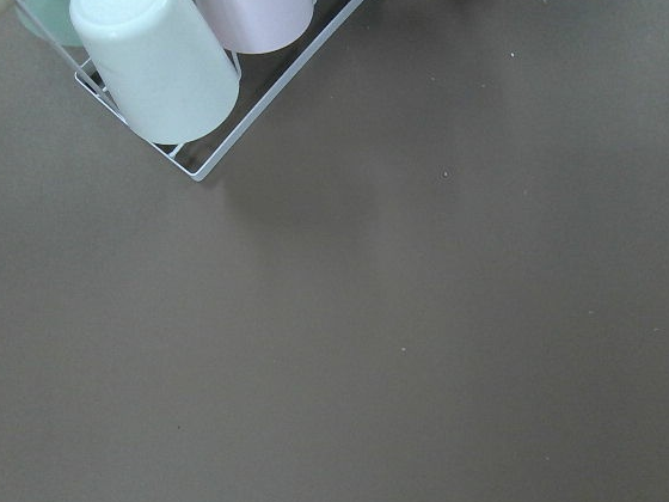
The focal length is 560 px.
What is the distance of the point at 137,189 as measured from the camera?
0.42m

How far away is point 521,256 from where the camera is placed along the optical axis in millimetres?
404

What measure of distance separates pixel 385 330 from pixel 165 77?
8.66 inches

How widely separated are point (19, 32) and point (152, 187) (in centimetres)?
18.0

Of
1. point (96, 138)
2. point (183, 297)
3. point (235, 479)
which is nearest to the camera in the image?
point (235, 479)

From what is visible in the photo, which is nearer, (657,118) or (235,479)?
(235,479)

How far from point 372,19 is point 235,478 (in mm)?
361

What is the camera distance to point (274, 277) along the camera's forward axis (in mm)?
408

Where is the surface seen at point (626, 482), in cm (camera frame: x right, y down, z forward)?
(19.5, 15.5, 37.1)

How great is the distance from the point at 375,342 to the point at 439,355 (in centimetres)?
4.5

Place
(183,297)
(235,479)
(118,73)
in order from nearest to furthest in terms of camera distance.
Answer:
1. (118,73)
2. (235,479)
3. (183,297)

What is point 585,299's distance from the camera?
396mm

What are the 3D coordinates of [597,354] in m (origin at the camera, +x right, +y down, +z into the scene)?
(0.184, 0.072, 0.388)

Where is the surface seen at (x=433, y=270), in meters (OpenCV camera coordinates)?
(0.072, 0.014, 0.404)

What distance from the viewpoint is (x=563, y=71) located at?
0.43 m

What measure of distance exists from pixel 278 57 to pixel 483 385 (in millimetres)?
292

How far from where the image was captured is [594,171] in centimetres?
41.4

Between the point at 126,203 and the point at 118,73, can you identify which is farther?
the point at 126,203

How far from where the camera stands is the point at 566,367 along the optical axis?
1.270 ft

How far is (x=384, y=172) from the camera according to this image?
1.378ft

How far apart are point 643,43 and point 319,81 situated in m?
0.25

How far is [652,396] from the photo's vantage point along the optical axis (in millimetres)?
381
